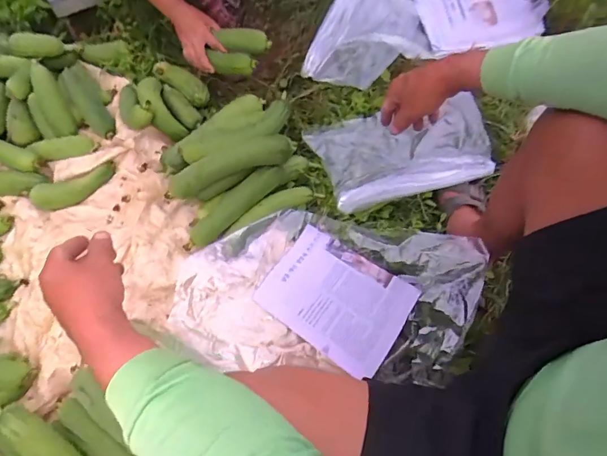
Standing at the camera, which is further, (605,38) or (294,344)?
(294,344)

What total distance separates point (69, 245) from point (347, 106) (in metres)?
0.701

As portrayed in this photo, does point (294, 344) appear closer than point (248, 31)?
Yes

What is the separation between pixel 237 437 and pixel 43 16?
1.183m

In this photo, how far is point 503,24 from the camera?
3.492 ft

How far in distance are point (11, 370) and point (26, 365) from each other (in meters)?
0.024

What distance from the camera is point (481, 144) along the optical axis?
879 mm

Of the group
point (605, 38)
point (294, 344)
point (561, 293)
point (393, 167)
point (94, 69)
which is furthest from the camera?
point (94, 69)

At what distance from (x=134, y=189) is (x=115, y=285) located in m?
0.556

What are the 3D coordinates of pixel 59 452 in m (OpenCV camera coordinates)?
(-0.412, 0.378, 0.682)

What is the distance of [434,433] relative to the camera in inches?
18.16

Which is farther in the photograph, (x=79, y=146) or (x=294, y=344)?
(x=79, y=146)

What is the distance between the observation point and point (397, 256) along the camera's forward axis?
785 mm

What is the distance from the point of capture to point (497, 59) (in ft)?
1.576

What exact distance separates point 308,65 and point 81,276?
739 millimetres

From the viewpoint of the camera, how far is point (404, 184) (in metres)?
0.846

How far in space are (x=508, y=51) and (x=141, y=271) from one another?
704 mm

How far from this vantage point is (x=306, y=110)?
0.991 meters

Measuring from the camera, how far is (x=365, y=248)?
80.5 centimetres

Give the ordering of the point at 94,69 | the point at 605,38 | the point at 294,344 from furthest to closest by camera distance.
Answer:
the point at 94,69 → the point at 294,344 → the point at 605,38

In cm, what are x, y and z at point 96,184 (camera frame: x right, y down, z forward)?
(-46.5, -9.7, 90.7)

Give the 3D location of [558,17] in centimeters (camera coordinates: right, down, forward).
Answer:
(65.5, -54.0, 104.0)

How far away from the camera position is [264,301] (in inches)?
31.35
